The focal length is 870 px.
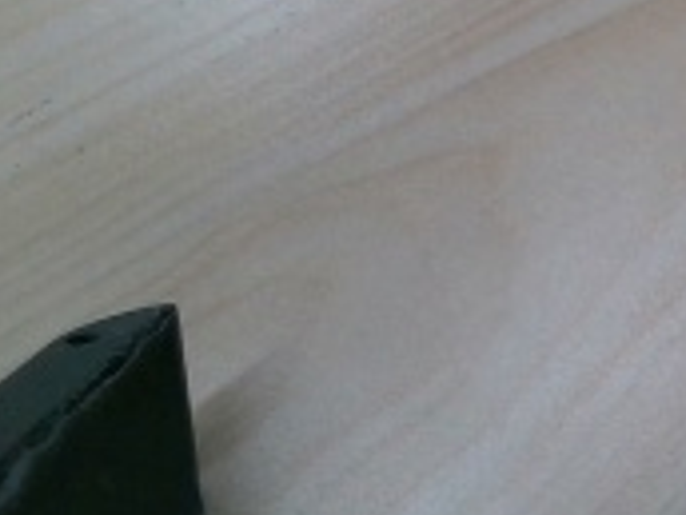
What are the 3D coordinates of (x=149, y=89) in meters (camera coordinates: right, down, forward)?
(-0.028, -0.025, 0.137)

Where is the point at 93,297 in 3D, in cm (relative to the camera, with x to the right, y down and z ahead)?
(-3.2, 0.5, 12.0)

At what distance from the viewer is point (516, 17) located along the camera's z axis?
0.14 meters

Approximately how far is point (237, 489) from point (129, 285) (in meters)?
0.03

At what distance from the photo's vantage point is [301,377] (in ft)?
0.36

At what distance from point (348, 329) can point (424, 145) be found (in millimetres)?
31

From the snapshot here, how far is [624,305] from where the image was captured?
0.356 ft

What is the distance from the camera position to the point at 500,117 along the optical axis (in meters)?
0.13

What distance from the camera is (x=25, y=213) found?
12.8 centimetres

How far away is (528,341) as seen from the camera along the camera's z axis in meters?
0.11

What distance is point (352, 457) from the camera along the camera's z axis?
0.341 feet

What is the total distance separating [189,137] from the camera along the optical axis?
0.431ft

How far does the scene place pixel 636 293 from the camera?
0.11m

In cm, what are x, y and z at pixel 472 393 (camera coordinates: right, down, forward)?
(1.6, 1.7, 10.6)

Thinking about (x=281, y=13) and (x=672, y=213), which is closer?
(x=672, y=213)

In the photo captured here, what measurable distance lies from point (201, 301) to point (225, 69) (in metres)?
0.04

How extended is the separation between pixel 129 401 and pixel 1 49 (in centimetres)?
8.8

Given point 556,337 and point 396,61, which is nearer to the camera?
point 556,337

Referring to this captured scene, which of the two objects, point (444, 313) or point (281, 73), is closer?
point (444, 313)

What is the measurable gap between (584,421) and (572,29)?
64 millimetres

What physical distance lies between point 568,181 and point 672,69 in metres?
0.03
